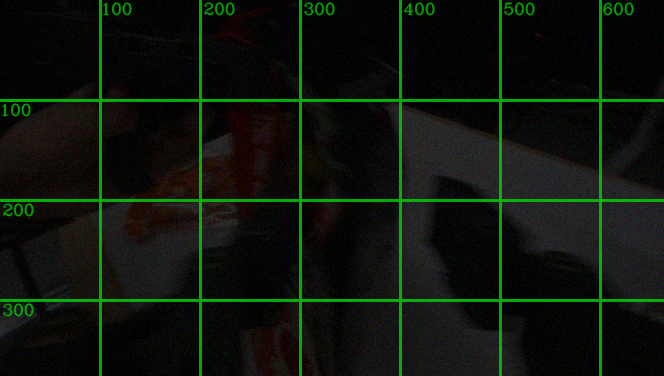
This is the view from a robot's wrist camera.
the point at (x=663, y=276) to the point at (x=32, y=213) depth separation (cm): 7
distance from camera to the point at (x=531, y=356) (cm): 6
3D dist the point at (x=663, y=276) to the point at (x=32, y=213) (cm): 50
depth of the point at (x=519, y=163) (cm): 45
